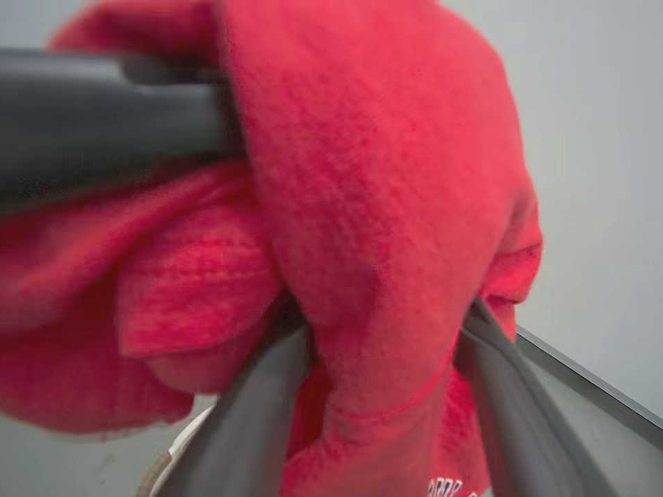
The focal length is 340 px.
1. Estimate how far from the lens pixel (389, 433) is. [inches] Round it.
3 inches.
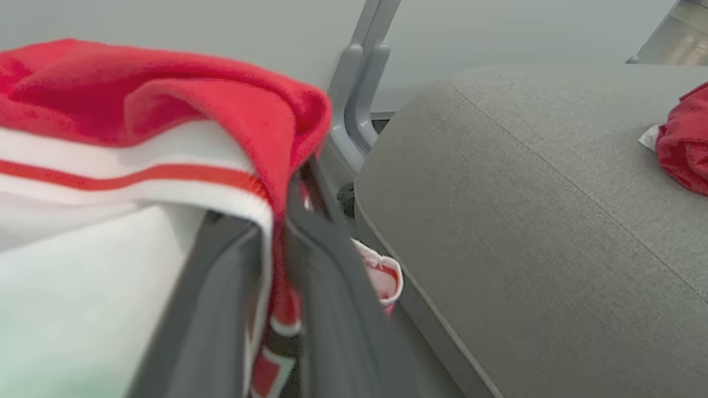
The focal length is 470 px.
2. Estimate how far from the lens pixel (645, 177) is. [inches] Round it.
20 inches.
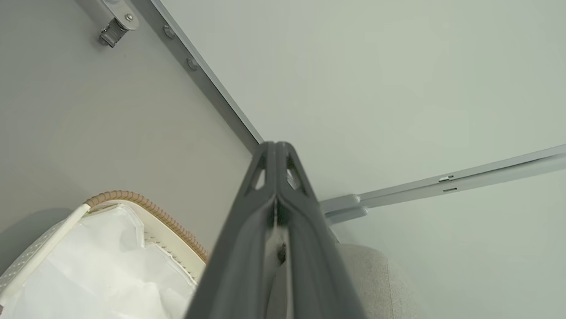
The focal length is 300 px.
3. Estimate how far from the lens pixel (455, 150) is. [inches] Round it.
30 inches.
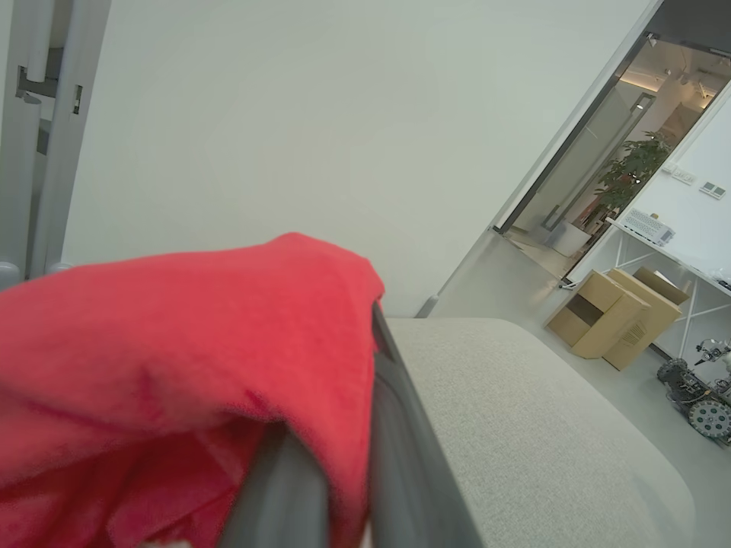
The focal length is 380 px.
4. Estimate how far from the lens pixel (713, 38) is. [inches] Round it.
139 inches.
